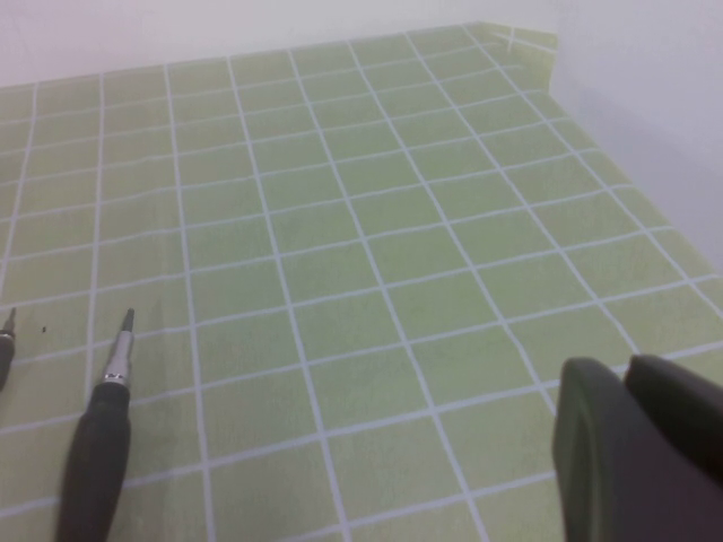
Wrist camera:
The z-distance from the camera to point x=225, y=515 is 26 cm.
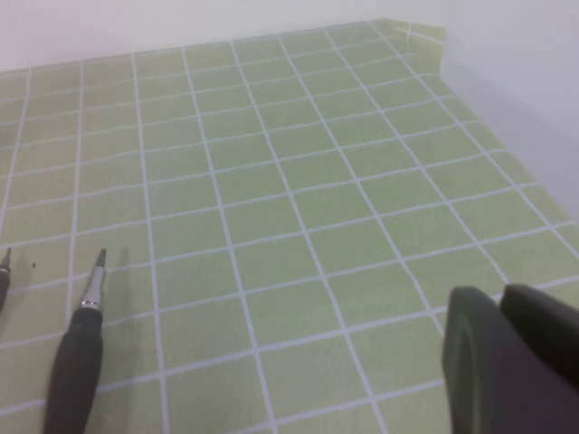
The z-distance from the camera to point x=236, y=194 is 38 cm.
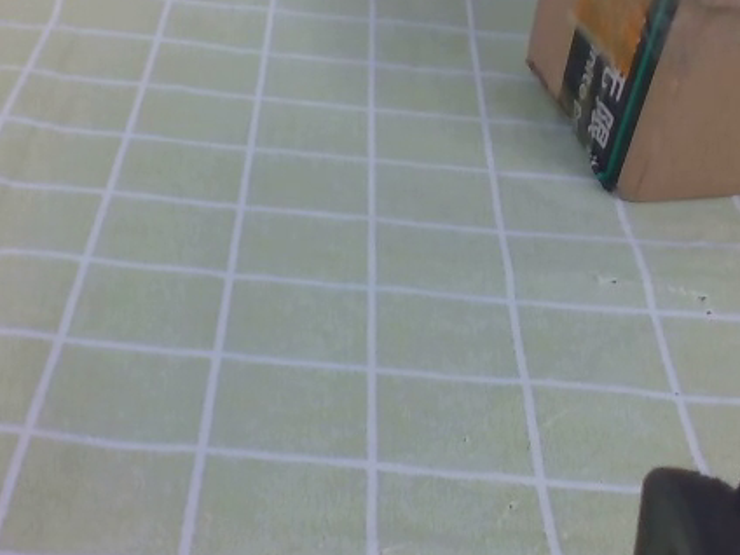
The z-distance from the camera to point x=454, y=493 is 28 cm.
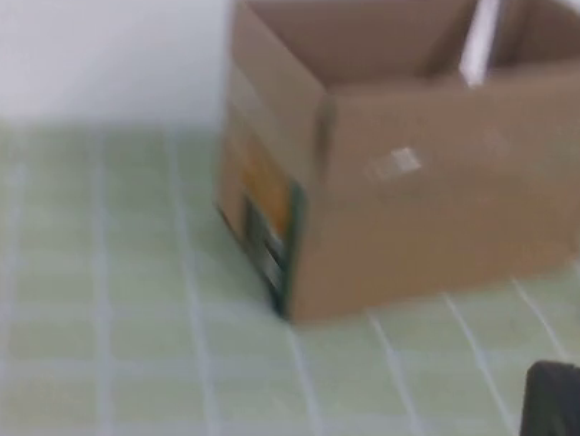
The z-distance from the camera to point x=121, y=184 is 51 cm.
